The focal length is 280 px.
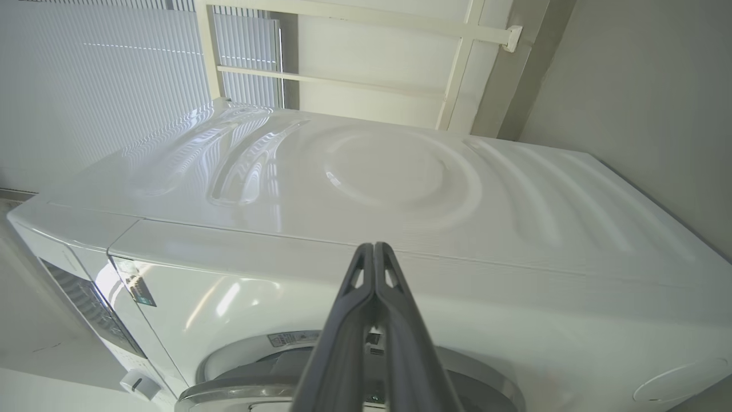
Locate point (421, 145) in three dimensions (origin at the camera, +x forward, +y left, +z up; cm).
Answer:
(47.4, -9.5, 9.8)

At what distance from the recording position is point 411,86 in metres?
0.925

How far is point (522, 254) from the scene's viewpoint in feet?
0.938

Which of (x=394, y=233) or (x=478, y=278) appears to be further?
(x=394, y=233)

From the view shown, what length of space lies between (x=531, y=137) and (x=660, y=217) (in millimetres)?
500

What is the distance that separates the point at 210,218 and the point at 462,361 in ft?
0.939

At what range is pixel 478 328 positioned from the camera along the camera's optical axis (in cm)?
23.3

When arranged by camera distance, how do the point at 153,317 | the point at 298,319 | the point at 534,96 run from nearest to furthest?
the point at 298,319 → the point at 153,317 → the point at 534,96

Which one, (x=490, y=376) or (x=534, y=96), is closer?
(x=490, y=376)

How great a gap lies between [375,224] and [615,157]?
0.525 metres

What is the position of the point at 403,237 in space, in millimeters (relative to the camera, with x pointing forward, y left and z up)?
(292, -40, -36)

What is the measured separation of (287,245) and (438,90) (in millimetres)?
837

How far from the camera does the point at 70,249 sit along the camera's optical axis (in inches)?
10.00

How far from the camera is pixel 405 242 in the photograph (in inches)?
11.24

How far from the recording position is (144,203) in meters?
0.310

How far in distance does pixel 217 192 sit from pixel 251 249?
11.4cm

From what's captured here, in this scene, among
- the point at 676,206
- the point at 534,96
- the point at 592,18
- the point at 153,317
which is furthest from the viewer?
the point at 534,96

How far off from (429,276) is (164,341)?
0.956 ft

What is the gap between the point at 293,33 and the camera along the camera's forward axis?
2.778ft

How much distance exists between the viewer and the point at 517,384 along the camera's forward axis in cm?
27.8

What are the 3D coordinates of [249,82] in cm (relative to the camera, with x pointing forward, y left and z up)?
(92.1, 38.0, 39.9)

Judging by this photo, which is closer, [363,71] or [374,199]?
[374,199]

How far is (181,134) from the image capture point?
1.451ft
